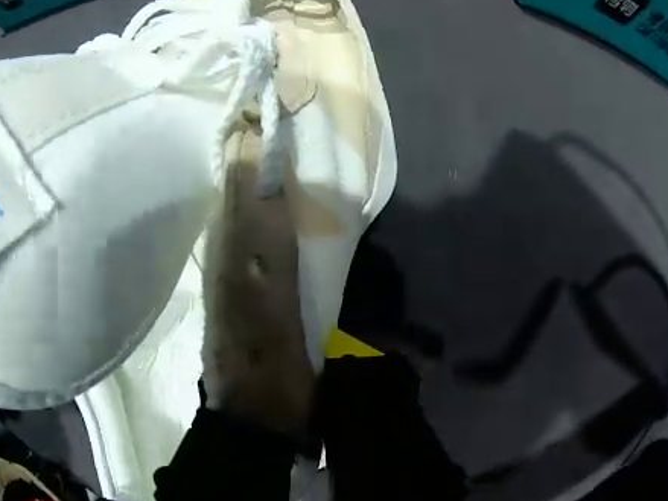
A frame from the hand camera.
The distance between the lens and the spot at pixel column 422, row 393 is 8.7 inches.
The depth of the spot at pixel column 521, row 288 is 8.6 inches.
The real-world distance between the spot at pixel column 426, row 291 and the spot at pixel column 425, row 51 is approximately 7.4 inches.
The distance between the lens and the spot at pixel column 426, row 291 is 8.7 inches.
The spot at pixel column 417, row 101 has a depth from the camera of 8.6 inches.
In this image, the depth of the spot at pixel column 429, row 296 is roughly 8.7 inches.
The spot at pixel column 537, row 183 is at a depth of 8.6 inches.
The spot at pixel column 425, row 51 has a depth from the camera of 8.6 inches.
